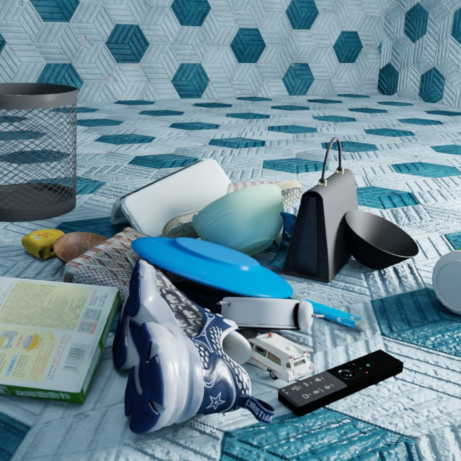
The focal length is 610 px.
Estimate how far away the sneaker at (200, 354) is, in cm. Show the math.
Edge pixels: (145, 260), (145, 433)
True size parallel to the image plane ~ 18.3 cm
Size in pixels = 433 - 260 = 173 px
Distance from the camera = focal length * true size / size in pixels = 610 * 18.3 / 173 = 64.5 cm
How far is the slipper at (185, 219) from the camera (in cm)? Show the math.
Edge pixels: (162, 231), (301, 185)
True size parallel to the image plane ~ 25.0 cm
Size in pixels = sqrt((301 - 162)**2 + (231 - 185)**2) = 146 px
Distance from the camera = focal length * true size / size in pixels = 610 * 25.0 / 146 = 104.5 cm
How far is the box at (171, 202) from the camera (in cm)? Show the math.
Edge pixels: (112, 223), (223, 170)
True size parallel to the image plane ~ 22.2 cm
Size in pixels = sqrt((223 - 112)**2 + (223 - 170)**2) = 123 px
Distance from the camera = focal length * true size / size in pixels = 610 * 22.2 / 123 = 110.1 cm
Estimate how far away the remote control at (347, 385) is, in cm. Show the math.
Edge pixels: (284, 405), (396, 358)
True size parallel to the image plane ~ 12.6 cm
Size in pixels = sqrt((396 - 284)**2 + (405 - 358)**2) = 121 px
Distance from the camera = focal length * true size / size in pixels = 610 * 12.6 / 121 = 63.5 cm
